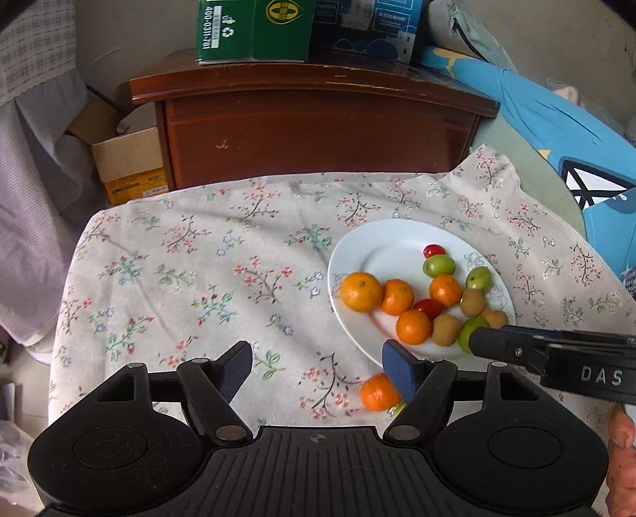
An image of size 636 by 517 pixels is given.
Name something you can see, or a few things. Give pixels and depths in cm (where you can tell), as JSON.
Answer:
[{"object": "blue cushion", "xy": [556, 128]}, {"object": "cardboard box", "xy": [130, 162], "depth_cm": 37.8}, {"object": "dark wooden cabinet", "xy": [309, 131], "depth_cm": 32.5}, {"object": "green carton", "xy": [254, 29], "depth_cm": 20.8}, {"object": "white plate", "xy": [382, 246], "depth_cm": 31.1}, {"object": "dark blue box", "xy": [365, 28], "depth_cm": 39.9}]

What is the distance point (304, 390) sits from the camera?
0.208 metres

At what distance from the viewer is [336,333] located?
0.797 ft

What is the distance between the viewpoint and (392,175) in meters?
0.412

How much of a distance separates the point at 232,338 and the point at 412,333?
0.473 ft

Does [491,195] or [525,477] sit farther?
[491,195]

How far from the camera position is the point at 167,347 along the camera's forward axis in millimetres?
213

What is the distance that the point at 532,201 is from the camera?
0.305 metres

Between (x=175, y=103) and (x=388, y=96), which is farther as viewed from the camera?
(x=388, y=96)

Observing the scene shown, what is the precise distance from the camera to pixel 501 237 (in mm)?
363

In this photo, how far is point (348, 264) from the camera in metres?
0.282

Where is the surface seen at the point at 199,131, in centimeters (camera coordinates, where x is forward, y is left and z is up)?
(28.3, 13.2, 15.8)

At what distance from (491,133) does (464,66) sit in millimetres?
141

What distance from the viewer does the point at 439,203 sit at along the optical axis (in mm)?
397

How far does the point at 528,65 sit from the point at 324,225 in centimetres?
100.7

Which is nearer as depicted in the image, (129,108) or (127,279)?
(127,279)

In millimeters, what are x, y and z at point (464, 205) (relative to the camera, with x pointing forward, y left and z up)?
(411, -227, 106)

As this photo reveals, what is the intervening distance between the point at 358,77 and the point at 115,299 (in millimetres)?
338
